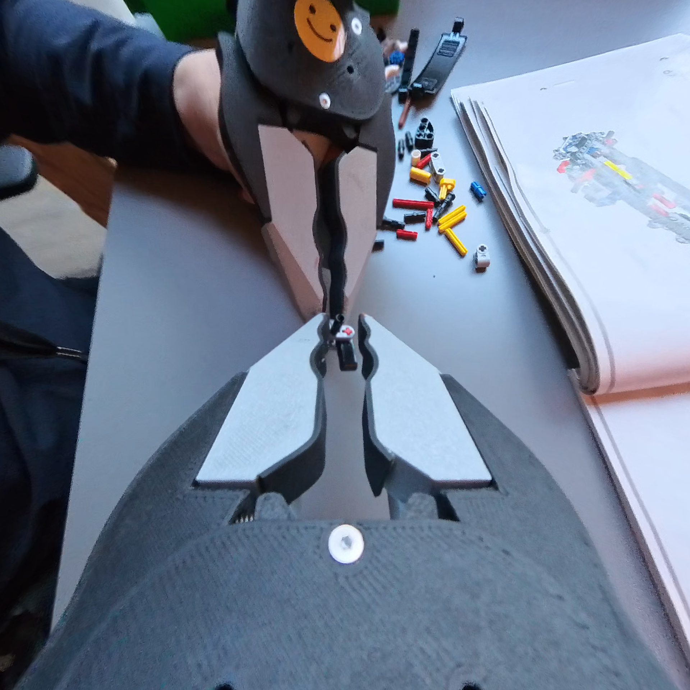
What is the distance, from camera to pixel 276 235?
0.138 meters

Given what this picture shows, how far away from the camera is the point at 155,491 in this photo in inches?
2.41

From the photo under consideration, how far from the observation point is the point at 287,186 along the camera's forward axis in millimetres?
137

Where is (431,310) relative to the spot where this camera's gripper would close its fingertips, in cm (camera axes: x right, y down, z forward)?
(5.9, -0.9, 4.4)

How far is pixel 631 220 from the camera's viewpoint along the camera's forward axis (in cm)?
17.8

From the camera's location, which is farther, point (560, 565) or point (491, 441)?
point (491, 441)

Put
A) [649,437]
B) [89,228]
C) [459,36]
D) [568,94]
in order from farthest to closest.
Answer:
[89,228] → [459,36] → [568,94] → [649,437]

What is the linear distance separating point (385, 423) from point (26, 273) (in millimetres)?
353

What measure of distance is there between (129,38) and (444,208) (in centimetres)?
25.1

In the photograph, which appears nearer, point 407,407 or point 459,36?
point 407,407

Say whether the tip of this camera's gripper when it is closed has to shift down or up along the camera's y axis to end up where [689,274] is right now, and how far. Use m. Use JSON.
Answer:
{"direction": "up", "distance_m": 0.025}

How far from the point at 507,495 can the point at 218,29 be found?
486 mm

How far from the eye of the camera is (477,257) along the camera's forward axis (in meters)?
0.196

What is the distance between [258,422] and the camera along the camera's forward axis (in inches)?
3.05

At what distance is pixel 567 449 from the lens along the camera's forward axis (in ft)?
0.526

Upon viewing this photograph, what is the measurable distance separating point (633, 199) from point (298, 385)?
9.61 inches

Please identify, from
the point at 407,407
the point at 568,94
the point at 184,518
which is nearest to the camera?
the point at 184,518

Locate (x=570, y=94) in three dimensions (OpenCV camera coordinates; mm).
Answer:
(180, -201, 232)

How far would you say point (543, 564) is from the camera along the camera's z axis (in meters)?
0.051

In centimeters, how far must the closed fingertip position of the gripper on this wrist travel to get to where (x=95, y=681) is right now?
13.3

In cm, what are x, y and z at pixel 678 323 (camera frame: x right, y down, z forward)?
(17.0, -1.1, 14.7)

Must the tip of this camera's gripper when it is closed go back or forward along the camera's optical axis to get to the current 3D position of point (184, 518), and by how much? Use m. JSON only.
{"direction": "back", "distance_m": 0.096}

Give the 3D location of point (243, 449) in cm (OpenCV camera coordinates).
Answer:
(-2.5, 2.5, 7.1)

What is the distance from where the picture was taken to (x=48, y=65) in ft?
0.685

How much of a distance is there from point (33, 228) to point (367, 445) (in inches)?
75.74

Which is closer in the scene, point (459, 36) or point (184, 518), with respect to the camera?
point (184, 518)

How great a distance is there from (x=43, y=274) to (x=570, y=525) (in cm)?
41.6
